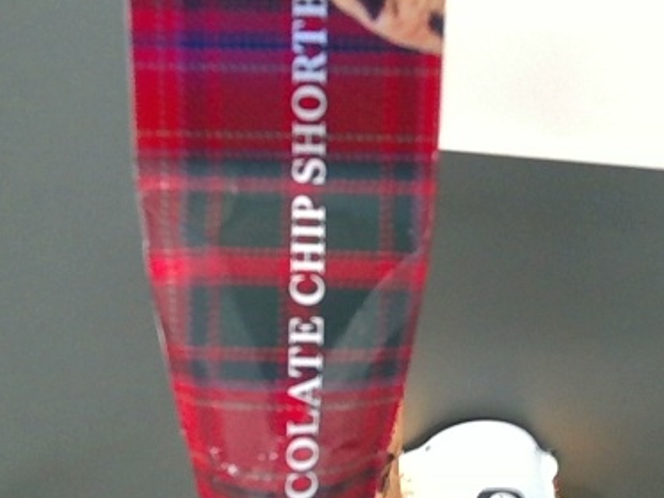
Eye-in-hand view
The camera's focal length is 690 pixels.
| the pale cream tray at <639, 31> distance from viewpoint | 0.530 m. |
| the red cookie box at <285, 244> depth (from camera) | 0.081 m. |
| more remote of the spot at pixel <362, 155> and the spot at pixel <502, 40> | The spot at pixel <502, 40>. |
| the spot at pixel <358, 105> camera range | 0.080 m. |
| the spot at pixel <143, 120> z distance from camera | 0.082 m. |
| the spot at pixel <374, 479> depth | 0.091 m. |
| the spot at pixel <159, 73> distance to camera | 0.081 m. |
